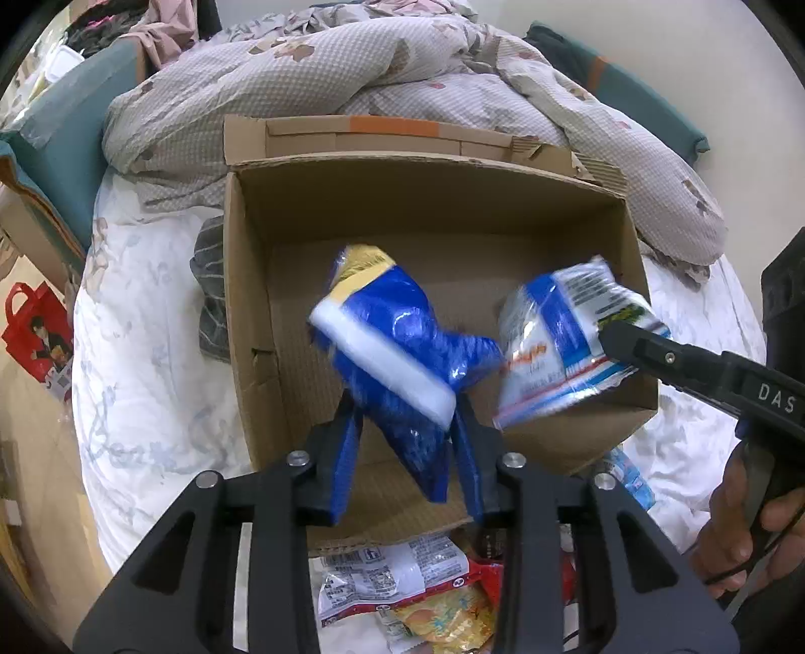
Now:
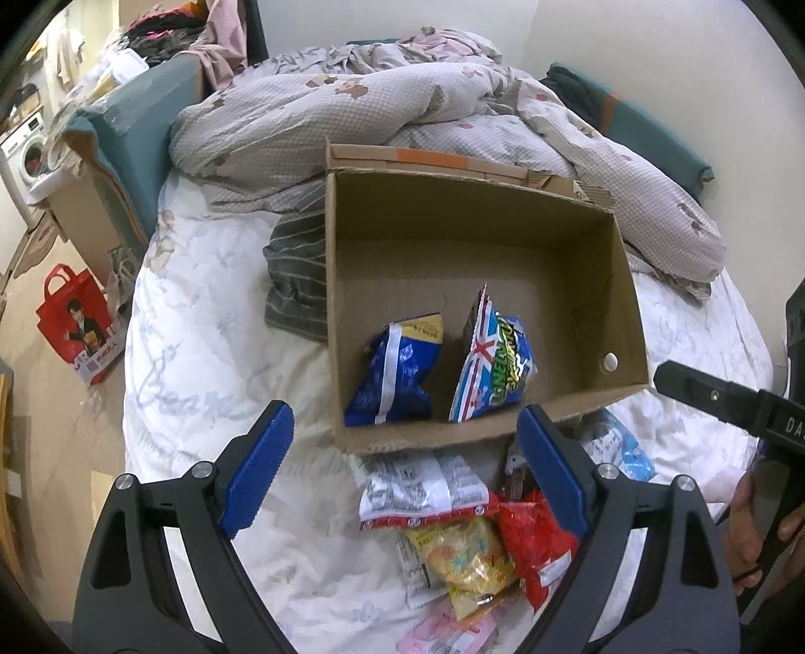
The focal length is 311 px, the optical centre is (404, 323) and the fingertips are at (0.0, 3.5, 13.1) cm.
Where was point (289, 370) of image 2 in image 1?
[231, 413]
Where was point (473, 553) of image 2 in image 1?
[454, 611]
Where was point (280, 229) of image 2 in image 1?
[203, 238]
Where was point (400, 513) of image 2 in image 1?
[366, 602]
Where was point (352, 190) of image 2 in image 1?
[267, 189]
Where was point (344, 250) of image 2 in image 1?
[282, 258]
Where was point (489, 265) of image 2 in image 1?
[466, 262]
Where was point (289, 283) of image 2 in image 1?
[218, 305]
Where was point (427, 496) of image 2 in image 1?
[395, 584]
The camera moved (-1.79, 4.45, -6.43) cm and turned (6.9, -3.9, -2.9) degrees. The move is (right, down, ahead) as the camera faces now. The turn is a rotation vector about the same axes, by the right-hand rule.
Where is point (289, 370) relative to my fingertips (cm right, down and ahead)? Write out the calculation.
Match in image 1: (231, 413)
Lens distortion: too large to triangulate
Depth: about 27.1 cm
Right of the camera: about -10.7 cm
Down from the camera: about 4.4 cm
From the fingertips = (right, down, depth) - fingertips = (-10.7, 4.4, 27.1) - (0.0, 3.5, 13.1) = (-10.7, 0.9, 14.0) cm
If I closed now, would that point be between the fingertips? no
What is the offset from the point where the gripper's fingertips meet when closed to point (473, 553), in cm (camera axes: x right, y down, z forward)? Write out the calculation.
Match in image 1: (454, 611)
Lens distortion: too large to triangulate
Depth: about 17.6 cm
Right of the camera: about 5.0 cm
Down from the camera: about 16.8 cm
From the fingertips = (right, down, depth) - fingertips = (5.0, 16.8, 17.6) - (0.0, 3.5, 13.1) = (5.0, 13.3, 4.5) cm
If I closed now, would that point be between the fingertips? no
